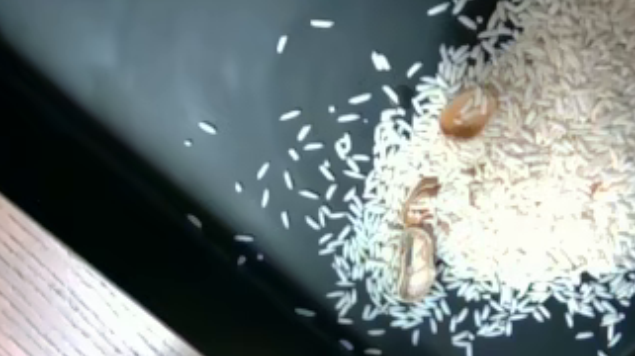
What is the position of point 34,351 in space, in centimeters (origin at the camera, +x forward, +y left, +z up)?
(25.6, 10.9, -6.7)

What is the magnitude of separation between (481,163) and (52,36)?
0.145 meters

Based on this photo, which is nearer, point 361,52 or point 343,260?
point 361,52

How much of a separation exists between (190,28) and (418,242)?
0.334 feet

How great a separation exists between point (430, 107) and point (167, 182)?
9.3 cm

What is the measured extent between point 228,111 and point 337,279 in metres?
0.069

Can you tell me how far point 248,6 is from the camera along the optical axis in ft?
0.666

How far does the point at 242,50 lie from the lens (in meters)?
0.207

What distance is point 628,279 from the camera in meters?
0.212

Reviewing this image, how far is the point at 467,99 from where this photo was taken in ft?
0.651

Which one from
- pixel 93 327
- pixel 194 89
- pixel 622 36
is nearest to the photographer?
pixel 622 36

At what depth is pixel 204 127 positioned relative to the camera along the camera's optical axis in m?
0.217

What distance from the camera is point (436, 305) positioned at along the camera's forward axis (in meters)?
0.224

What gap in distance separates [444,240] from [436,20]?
7.2cm

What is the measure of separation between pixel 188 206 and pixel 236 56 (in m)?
0.055

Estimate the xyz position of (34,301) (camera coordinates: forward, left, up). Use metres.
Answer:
(0.249, 0.106, -0.047)

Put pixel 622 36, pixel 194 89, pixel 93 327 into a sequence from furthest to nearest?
pixel 93 327 > pixel 194 89 > pixel 622 36

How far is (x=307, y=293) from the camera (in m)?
0.231

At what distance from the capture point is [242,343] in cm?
20.9

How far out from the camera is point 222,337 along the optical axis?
8.05 inches

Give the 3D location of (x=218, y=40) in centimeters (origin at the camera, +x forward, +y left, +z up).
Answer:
(20.8, 3.1, 4.4)

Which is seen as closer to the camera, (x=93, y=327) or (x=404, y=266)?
(x=404, y=266)

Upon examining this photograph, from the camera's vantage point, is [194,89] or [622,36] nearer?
[622,36]
